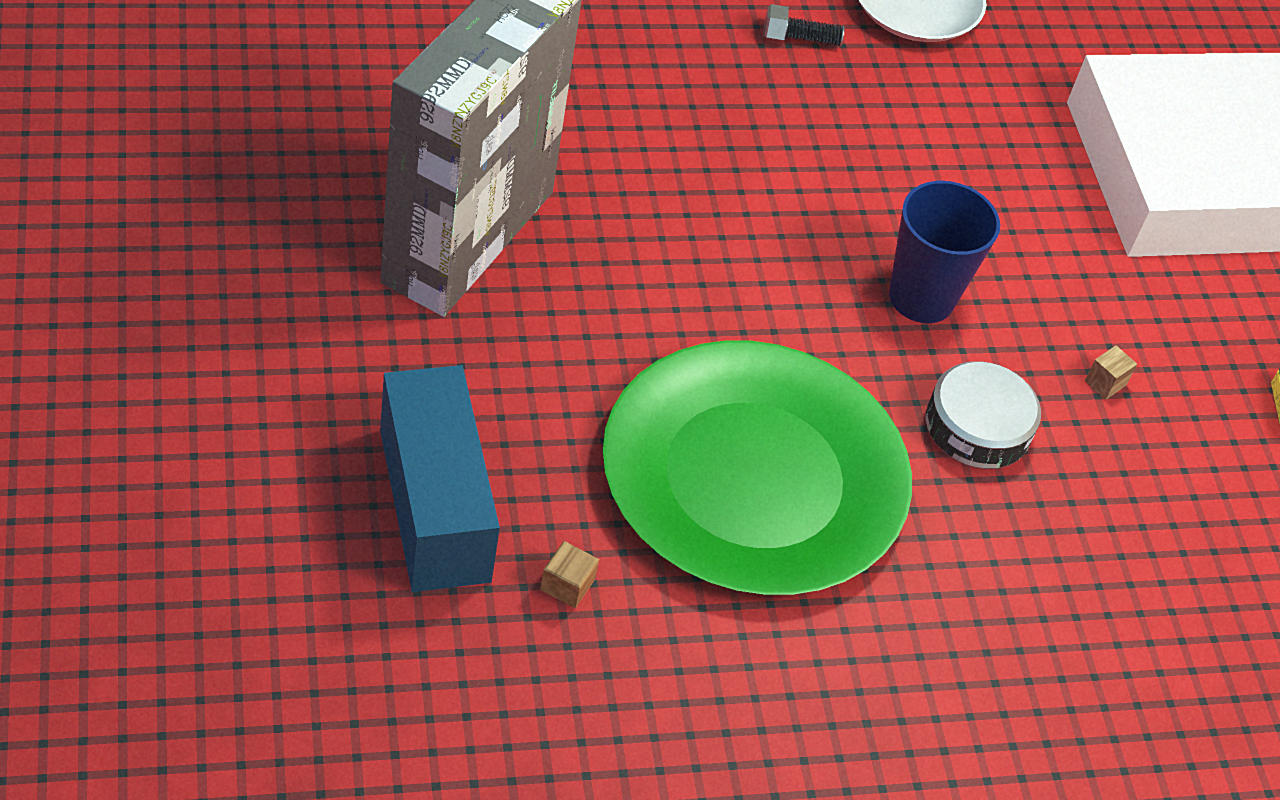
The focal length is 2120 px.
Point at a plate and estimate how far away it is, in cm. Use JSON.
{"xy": [757, 467], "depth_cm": 160.5}
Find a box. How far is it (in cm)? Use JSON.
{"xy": [474, 143], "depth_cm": 153.2}
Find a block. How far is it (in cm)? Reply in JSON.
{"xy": [1110, 372], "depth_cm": 168.1}
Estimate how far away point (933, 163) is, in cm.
183.9
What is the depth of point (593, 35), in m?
1.88
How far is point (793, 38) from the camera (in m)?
1.91
